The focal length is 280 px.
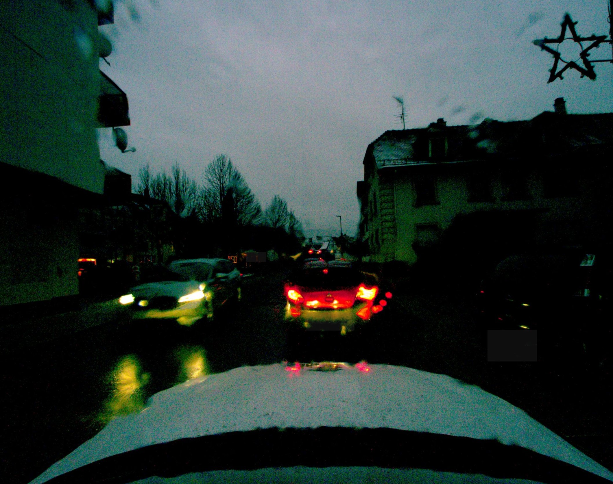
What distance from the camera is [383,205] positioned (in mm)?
16624

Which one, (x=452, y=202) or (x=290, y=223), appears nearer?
(x=452, y=202)

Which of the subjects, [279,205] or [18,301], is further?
[279,205]

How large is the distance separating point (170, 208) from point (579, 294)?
45.2 ft

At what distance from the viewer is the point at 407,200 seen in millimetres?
16494

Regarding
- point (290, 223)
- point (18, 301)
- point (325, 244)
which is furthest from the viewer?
point (325, 244)

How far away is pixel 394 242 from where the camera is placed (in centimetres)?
1643

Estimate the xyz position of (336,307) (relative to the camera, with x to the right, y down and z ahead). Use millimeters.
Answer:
(529, 1129, 4839)

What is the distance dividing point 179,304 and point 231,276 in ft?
7.41

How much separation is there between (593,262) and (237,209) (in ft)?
108

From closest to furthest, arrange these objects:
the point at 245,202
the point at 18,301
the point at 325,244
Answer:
the point at 18,301 → the point at 245,202 → the point at 325,244

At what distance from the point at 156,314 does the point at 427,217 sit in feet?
48.4

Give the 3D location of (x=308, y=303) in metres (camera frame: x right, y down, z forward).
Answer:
(0.05, 1.09, 4.94)

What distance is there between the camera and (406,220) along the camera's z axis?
16.4 meters

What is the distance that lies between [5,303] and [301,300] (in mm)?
7554

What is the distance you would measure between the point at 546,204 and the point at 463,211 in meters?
4.56

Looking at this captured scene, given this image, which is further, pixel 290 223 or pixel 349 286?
pixel 290 223

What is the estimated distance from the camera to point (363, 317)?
15.8ft

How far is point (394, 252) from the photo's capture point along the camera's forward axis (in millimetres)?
16414

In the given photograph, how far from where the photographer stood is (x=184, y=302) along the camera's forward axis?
637 centimetres

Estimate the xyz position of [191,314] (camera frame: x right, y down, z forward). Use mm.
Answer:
(-2596, 1643, 6382)

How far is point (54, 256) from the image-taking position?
844cm

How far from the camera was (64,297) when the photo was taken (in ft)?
28.4
